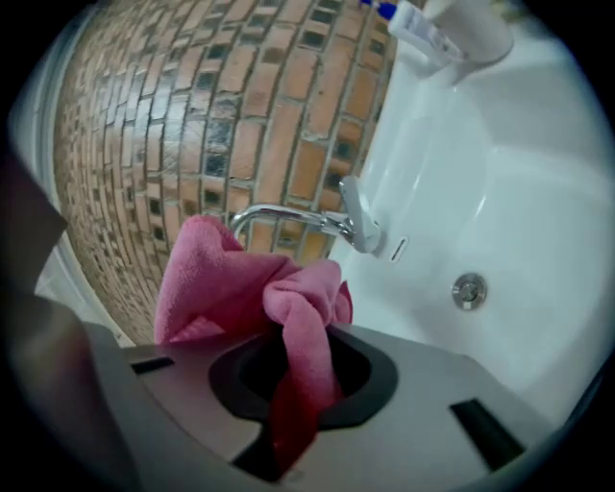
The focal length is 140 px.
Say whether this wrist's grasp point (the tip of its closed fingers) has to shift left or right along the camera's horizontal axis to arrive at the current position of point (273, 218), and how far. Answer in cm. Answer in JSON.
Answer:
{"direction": "left", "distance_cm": 6.7}

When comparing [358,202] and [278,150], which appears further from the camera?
[278,150]

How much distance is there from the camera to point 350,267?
323 mm

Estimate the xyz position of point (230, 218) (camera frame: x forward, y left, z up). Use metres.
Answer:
(0.302, 0.173, 0.059)

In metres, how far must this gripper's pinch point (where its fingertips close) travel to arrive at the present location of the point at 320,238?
0.248

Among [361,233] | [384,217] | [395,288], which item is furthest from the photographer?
[384,217]

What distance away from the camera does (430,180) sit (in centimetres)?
16.9

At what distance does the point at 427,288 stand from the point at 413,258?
0.167 feet

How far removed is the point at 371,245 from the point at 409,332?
149mm

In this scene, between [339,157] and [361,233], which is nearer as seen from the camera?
[361,233]

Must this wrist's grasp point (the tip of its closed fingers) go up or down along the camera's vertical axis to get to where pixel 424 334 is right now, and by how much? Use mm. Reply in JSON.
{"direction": "down", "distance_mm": 75}

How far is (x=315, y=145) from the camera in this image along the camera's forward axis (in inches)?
9.66

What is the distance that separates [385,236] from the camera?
24.3 cm

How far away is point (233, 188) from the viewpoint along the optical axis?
0.272 meters

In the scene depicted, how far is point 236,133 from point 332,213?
0.789 ft

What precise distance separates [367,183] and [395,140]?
0.099m

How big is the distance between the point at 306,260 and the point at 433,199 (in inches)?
11.70

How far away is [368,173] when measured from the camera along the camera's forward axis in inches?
10.39

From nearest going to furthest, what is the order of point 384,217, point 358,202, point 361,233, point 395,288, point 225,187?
1. point 358,202
2. point 361,233
3. point 395,288
4. point 384,217
5. point 225,187

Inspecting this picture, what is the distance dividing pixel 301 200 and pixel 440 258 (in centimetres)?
26.5

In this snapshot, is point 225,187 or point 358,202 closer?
point 358,202

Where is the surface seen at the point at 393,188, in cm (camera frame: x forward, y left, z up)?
(22.7, -15.4, 10.0)

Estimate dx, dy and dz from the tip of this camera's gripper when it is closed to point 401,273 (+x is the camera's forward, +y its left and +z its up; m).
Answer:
(0.106, -0.163, 0.005)

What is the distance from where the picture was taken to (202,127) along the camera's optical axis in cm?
20.3

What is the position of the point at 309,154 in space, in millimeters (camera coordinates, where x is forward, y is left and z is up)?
(253, -6, 174)

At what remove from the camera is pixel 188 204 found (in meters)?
0.275

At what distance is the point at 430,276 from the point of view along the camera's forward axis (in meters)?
0.165
